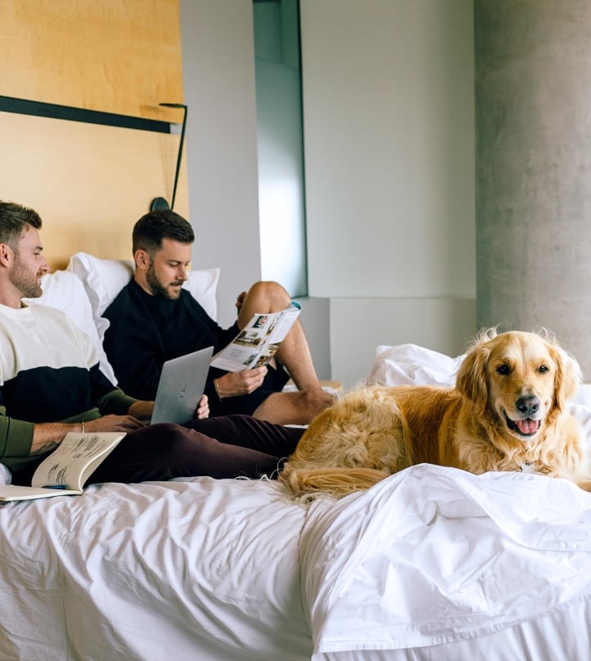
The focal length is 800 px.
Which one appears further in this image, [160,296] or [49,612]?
[160,296]

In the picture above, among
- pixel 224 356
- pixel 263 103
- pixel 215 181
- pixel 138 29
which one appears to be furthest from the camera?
pixel 263 103

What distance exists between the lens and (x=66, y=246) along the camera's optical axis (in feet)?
10.7

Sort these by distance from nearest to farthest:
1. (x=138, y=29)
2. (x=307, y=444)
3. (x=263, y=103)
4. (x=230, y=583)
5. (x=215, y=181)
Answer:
(x=230, y=583)
(x=307, y=444)
(x=138, y=29)
(x=215, y=181)
(x=263, y=103)

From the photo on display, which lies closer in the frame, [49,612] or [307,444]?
[49,612]

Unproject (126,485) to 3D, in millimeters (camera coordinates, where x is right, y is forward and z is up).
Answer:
(-430, 2031, -396)

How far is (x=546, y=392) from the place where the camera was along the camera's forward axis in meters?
1.87

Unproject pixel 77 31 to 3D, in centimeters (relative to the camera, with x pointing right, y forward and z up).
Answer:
(-90, 329, 123)

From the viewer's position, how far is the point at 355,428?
2150 millimetres

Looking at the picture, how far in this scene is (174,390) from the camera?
2268 mm

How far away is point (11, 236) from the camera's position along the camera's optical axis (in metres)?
2.37

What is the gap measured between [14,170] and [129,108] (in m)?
0.71

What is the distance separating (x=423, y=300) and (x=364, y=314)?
46cm

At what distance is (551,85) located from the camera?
4.04m

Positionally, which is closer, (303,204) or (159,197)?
(159,197)

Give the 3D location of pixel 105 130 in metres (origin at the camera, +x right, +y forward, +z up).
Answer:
(-0.82, 3.44, 0.87)

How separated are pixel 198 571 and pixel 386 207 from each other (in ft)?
13.6

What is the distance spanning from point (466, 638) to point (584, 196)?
3147 mm

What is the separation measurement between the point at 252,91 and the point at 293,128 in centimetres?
109

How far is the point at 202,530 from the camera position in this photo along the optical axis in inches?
66.1

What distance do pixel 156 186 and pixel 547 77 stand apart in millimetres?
2049

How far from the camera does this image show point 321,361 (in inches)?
218

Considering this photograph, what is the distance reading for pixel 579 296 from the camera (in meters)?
4.10
